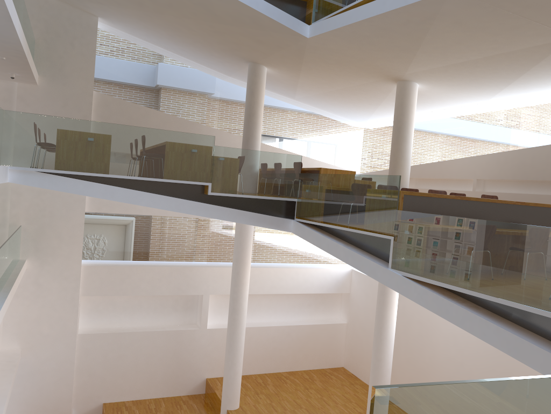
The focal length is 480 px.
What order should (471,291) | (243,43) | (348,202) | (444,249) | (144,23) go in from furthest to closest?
(144,23), (243,43), (348,202), (444,249), (471,291)

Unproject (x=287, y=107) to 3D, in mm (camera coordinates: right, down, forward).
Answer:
(339, -2798, 13378)

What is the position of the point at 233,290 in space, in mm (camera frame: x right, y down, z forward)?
(-972, 1913, 10980)

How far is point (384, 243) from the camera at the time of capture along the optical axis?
6.72 metres

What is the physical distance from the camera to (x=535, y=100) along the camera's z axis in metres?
9.08

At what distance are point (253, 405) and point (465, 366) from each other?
16.2ft

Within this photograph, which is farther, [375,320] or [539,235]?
[375,320]

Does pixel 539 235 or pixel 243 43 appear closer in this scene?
pixel 539 235

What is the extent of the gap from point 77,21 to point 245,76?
407 cm

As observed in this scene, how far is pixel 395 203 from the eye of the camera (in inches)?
245

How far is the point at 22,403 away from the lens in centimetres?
1091

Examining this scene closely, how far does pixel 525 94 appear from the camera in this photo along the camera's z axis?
8972mm

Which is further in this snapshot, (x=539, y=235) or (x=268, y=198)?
(x=268, y=198)

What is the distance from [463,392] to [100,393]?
11689 millimetres

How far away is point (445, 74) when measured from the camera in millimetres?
8715

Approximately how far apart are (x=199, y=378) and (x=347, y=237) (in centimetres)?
729

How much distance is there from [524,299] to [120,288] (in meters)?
9.50

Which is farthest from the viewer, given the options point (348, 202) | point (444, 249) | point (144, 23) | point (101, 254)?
point (101, 254)

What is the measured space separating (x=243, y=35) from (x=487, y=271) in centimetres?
648

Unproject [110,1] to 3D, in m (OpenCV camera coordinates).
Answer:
(-3.35, -4.16, 9.68)

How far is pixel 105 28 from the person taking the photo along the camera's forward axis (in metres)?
11.4

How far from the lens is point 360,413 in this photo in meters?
11.4

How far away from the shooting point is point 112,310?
39.6 feet
